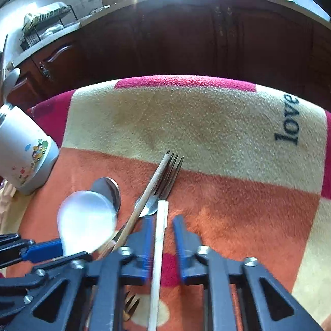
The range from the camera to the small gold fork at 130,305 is 9 cm.
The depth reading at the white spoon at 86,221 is 12 cm.
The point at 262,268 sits 6 cm from the camera.
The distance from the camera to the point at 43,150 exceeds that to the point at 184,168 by 4 cm.
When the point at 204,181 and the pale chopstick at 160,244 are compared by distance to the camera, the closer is the pale chopstick at 160,244.
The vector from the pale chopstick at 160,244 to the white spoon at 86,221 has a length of 7 cm.
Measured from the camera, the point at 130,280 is 6 cm away.
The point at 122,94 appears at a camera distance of 17 cm.
